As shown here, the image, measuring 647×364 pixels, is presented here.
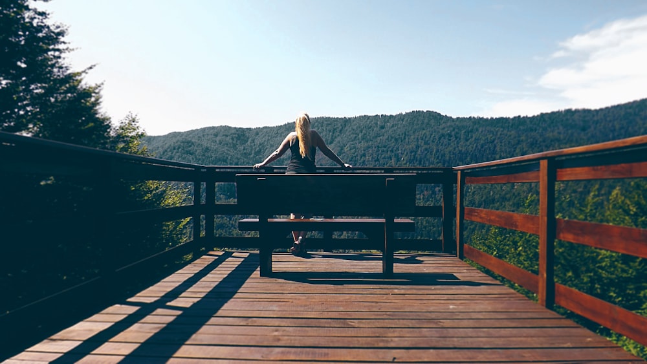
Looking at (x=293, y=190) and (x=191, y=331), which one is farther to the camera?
(x=293, y=190)

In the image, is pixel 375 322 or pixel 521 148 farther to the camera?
pixel 521 148

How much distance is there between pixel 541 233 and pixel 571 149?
27.6 inches

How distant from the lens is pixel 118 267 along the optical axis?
3102mm

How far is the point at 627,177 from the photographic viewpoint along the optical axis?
211 cm

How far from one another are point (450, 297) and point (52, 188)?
719 inches

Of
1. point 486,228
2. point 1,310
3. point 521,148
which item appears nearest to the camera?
point 1,310

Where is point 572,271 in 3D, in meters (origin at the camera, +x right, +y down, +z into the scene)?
(23.41, 8.46, 36.53)

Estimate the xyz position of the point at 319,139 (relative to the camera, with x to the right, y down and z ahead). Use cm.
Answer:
(-5, -48, 441)

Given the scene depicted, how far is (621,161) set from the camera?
7.02ft

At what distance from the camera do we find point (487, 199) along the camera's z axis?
52.9 metres

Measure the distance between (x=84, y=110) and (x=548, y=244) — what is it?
2138 cm

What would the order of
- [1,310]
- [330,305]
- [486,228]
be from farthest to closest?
1. [486,228]
2. [1,310]
3. [330,305]

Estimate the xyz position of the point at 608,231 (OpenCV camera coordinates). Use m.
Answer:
(1.60, 0.28, 2.18)

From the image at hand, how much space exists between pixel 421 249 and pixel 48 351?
13.1 ft

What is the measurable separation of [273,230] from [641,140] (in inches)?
110

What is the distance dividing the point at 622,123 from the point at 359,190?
66643mm

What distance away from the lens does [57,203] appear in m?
16.7

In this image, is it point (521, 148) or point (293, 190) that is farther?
point (521, 148)

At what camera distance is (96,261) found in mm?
19047

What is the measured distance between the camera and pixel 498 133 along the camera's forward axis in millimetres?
71938

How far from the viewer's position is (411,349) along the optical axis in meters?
2.07

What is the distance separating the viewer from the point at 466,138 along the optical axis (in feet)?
245
